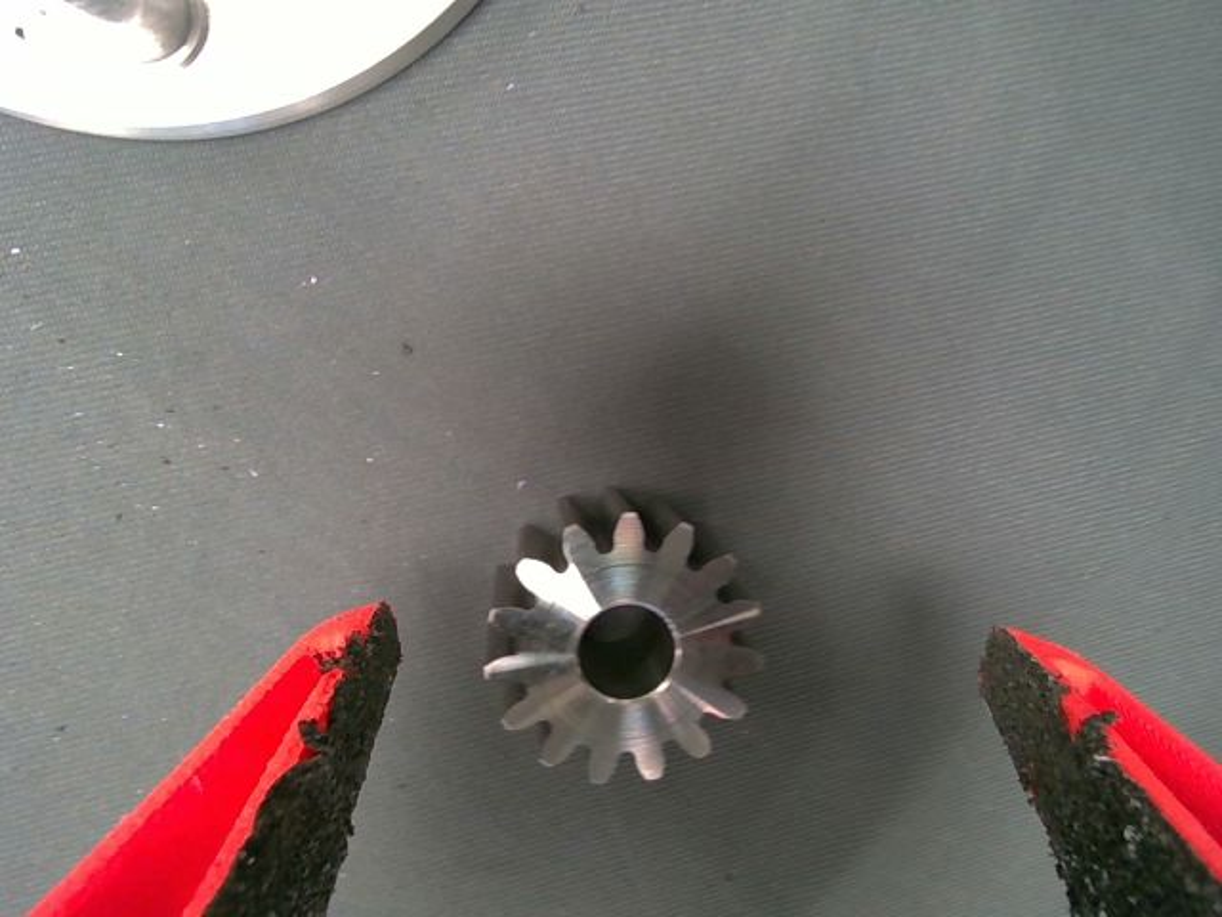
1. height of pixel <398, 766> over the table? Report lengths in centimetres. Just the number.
0.0
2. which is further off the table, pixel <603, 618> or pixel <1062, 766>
pixel <1062, 766>
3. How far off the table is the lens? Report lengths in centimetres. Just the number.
12.6
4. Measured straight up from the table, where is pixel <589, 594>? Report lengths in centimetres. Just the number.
2.0
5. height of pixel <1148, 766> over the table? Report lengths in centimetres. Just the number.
6.8
